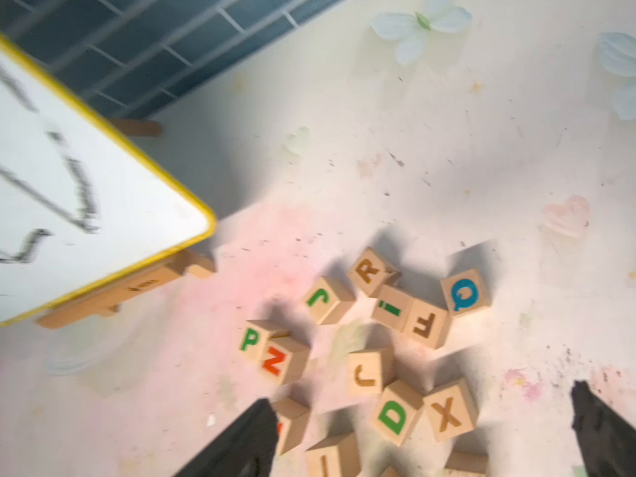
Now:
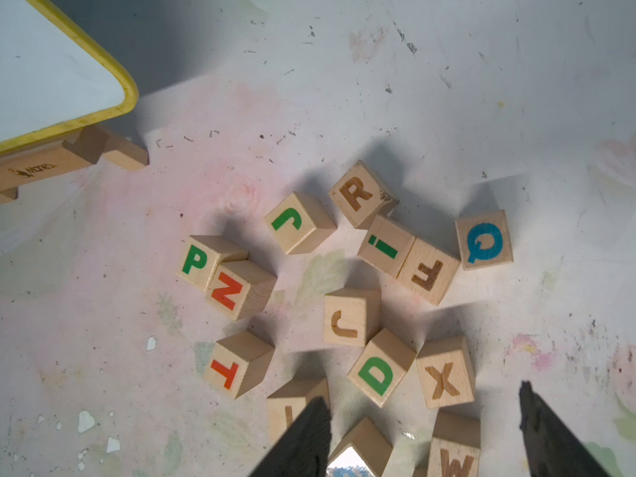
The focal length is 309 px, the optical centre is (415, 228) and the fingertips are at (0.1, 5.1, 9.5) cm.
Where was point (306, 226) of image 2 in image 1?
[332, 300]
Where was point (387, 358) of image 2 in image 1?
[400, 400]
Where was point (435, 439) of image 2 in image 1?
[447, 470]
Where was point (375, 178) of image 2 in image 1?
[380, 257]
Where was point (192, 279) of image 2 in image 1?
[247, 355]
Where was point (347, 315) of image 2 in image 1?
[366, 367]
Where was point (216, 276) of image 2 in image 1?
[266, 349]
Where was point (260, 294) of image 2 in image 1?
[299, 361]
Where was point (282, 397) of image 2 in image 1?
[317, 448]
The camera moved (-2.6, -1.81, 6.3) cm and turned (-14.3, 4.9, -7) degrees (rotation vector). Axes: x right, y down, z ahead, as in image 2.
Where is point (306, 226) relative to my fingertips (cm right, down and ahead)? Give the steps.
In image 1: (332, 300)
Lens distortion: small, but non-square pixels can throw off triangulation
Depth by eye ≈ 20.3 cm
Right of the camera = (x − centre x) × depth ÷ focal length = (306 − 415) × 20.3 ÷ 309 = -7.2 cm
Down from the camera = (y − centre y) × depth ÷ focal length = (226 − 228) × 20.3 ÷ 309 = -0.1 cm
Offset = (right, down, depth) − fingertips = (-7.2, -0.1, 20.3) − (0.1, 5.1, 9.5) = (-7.3, -5.2, 10.8) cm
Between the fingers? no
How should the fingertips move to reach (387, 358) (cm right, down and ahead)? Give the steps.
In image 1: (400, 400)
Lens distortion: small, but non-square pixels can throw off triangulation
Depth by eye ≈ 19.0 cm
Right of the camera ≈ -1.7 cm
Down from the camera ≈ 7.5 cm
Offset = (right, down, depth) − fingertips = (-1.7, 7.5, 19.0) − (0.1, 5.1, 9.5) = (-1.8, 2.4, 9.5) cm
Between the fingers? no
